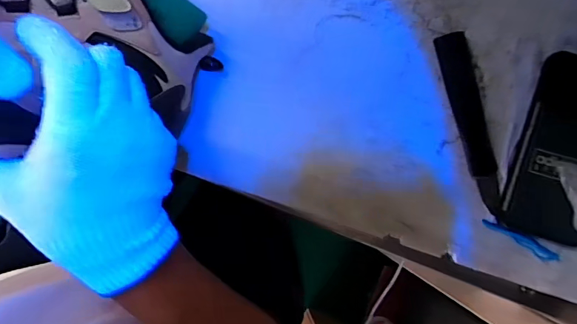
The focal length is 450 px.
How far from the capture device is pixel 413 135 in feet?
1.398

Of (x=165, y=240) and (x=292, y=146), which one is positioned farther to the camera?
(x=292, y=146)

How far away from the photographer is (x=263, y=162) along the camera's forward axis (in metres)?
0.413

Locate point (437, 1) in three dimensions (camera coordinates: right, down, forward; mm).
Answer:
(136, -147, 428)

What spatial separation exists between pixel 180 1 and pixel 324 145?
0.175 meters

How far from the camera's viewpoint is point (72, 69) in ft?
0.751

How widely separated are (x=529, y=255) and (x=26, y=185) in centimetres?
43.1

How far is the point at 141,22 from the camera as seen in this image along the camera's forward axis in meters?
0.314

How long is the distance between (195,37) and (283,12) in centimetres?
8.9

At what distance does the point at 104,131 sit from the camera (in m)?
0.245

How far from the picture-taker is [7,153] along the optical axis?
0.260 m

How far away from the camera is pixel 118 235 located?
0.872ft

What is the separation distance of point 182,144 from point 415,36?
0.772 feet

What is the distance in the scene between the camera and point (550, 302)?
0.438 metres

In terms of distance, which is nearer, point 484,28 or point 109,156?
point 109,156

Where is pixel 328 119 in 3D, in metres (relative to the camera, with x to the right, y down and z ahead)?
(0.036, -0.039, 0.419)

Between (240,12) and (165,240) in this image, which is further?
(240,12)

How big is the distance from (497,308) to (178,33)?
0.487 m

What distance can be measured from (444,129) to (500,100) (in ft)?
0.194

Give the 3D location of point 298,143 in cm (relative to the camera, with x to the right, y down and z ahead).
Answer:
(0.9, -1.6, 41.6)

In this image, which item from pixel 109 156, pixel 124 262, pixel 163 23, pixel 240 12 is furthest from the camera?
pixel 240 12

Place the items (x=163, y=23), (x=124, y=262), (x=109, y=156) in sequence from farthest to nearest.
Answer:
(x=163, y=23), (x=124, y=262), (x=109, y=156)

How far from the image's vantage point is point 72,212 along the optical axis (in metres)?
0.249
